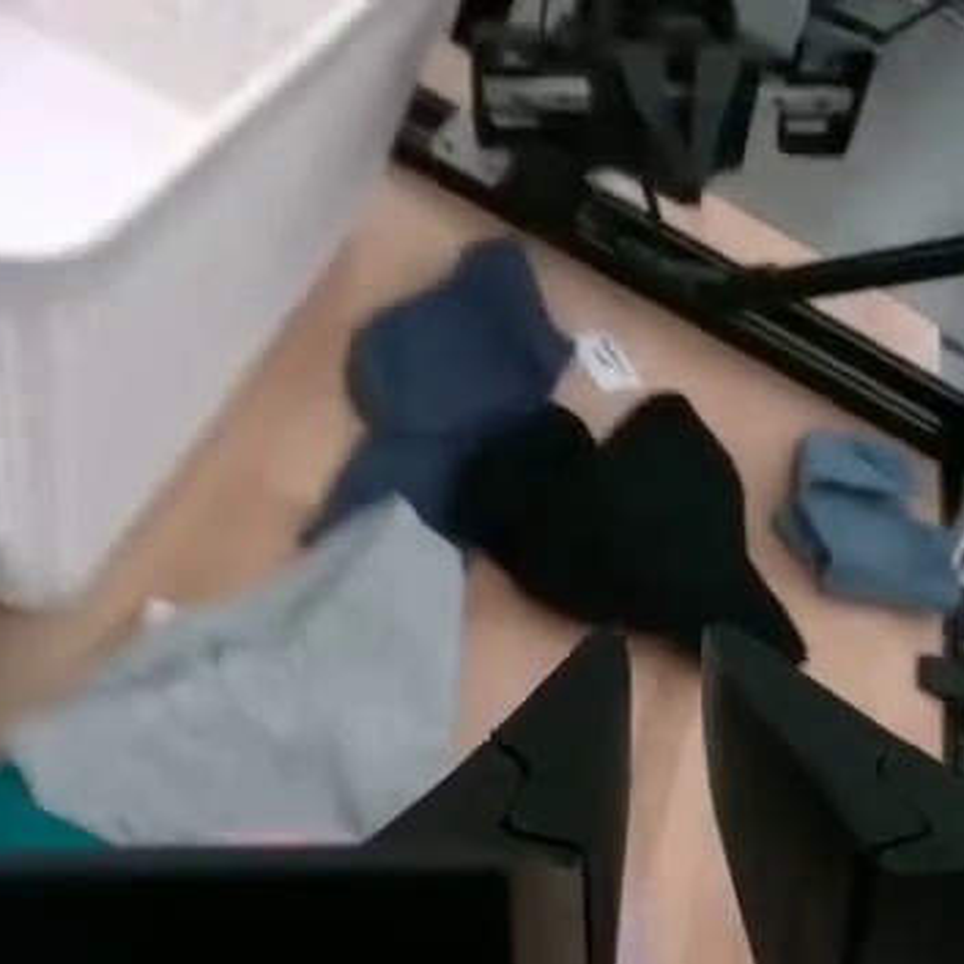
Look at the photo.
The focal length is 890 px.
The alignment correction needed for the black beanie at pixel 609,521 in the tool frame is 0.5 cm to the right and 10.9 cm down.
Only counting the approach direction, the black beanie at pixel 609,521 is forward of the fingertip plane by 32.9 cm.
